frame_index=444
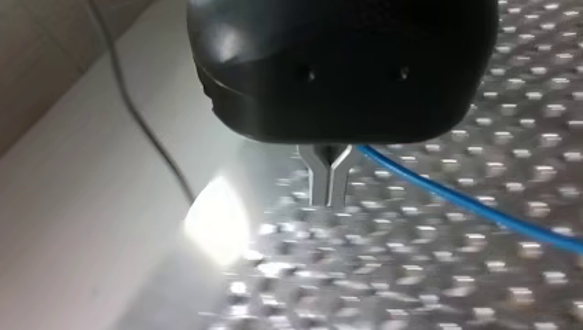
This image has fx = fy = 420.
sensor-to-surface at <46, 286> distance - 10.1 in
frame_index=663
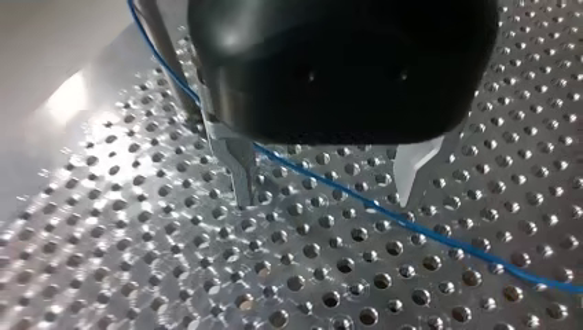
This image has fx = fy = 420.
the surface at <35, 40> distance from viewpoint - 14.3 in
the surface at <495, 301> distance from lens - 8.1 in
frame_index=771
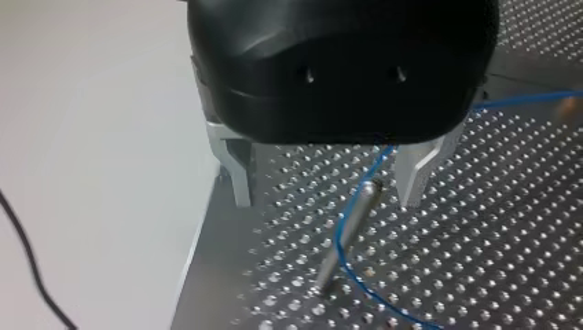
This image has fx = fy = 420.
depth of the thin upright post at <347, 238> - 10.5 in
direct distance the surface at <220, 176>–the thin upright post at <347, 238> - 6.8 in
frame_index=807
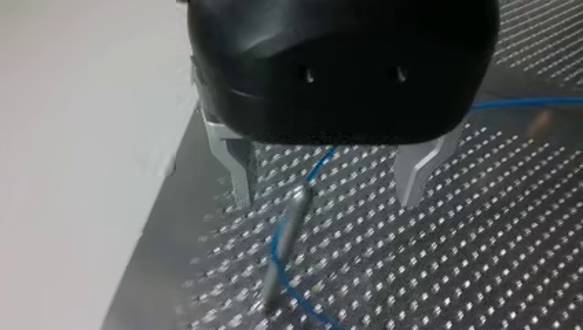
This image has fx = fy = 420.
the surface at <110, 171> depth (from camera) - 14.7 in
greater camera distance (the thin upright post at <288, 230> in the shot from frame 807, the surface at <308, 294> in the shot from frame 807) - The surface at <308, 294> in the shot from frame 807
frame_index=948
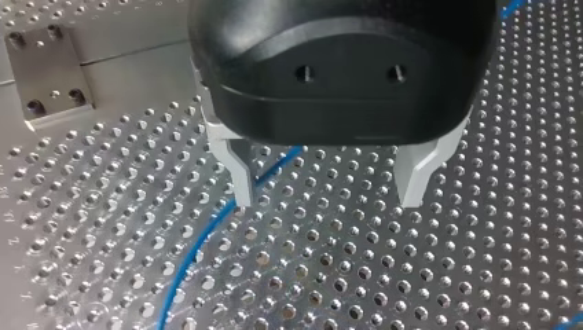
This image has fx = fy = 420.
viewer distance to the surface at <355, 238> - 12.0 in
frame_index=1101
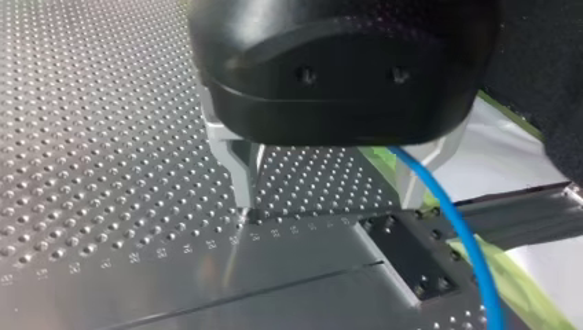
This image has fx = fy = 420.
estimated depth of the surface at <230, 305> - 12.0 in
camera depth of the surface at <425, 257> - 15.8 in
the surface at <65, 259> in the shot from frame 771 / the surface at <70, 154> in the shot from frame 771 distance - 4.2 in
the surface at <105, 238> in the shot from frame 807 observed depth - 13.3 in
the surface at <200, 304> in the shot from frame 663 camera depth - 8.6 in
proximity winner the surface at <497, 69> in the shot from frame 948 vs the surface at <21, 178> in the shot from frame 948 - The surface at <21, 178> in the shot from frame 948
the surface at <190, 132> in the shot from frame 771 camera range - 16.8 in
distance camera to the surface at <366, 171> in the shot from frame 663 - 10.0 in
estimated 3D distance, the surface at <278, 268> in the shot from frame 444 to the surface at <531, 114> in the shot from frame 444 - 5.7 in
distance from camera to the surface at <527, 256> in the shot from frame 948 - 12.5 in
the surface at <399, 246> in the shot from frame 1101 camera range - 15.8 in
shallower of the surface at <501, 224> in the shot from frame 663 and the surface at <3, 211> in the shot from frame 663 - The surface at <501, 224> in the shot from frame 663
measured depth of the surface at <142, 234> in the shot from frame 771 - 14.1 in
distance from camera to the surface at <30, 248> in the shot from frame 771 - 13.2 in
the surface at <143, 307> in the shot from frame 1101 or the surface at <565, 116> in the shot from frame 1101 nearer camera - The surface at <143, 307> in the shot from frame 1101
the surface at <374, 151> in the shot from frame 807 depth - 17.4 in
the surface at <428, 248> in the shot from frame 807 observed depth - 15.3 in
